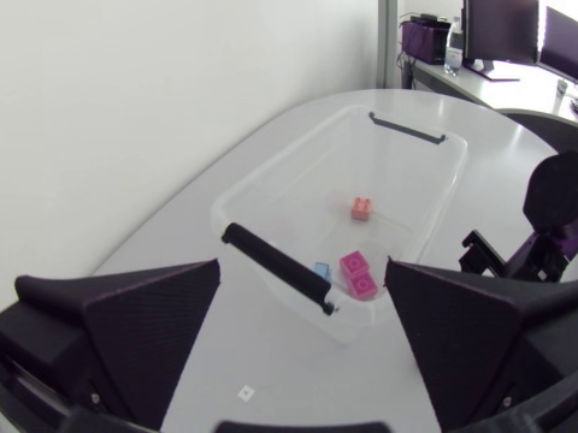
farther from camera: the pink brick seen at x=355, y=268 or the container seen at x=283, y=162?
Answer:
The pink brick
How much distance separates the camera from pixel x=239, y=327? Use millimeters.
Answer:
Roughly 351 millimeters
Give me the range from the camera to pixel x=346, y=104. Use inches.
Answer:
Roughly 30.9 inches
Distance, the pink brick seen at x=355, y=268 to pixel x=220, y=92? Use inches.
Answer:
Roughly 19.3 inches
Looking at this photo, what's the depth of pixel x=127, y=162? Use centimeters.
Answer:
Roughly 44.9 centimeters
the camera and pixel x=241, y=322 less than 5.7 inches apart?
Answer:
No
